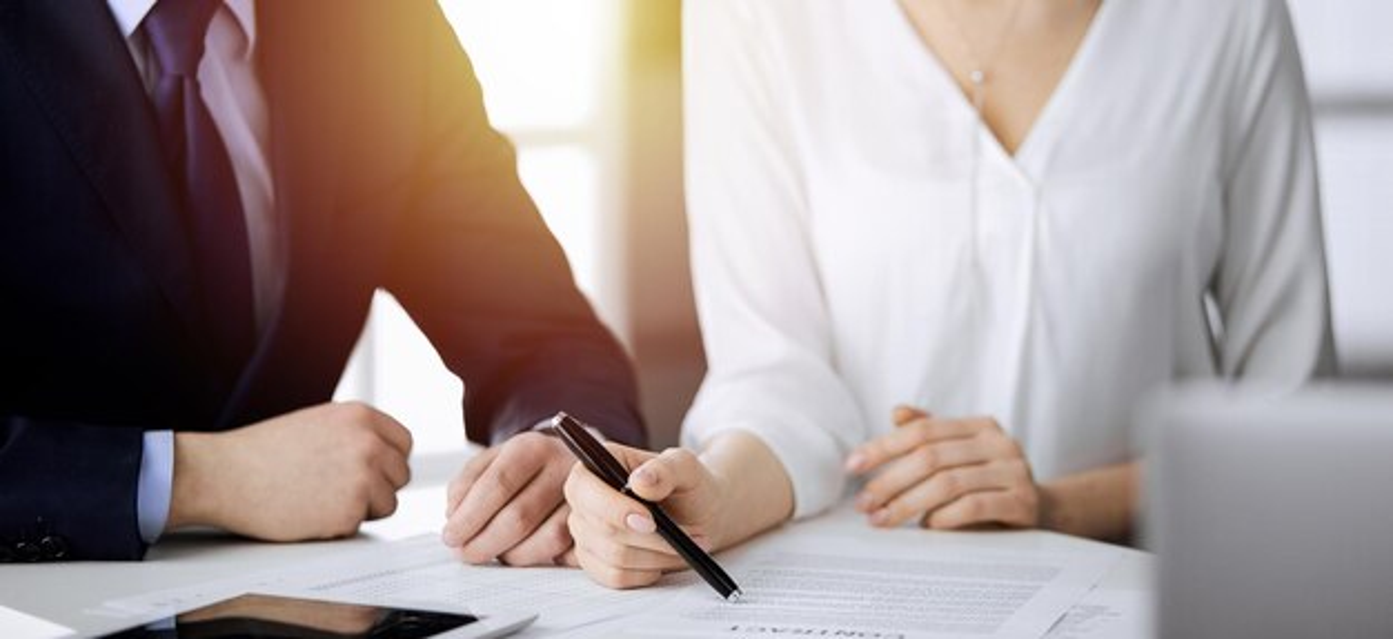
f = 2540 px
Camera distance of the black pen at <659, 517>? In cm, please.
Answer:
129.2
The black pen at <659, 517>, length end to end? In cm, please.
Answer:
13.4
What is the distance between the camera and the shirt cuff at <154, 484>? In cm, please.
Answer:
139.6
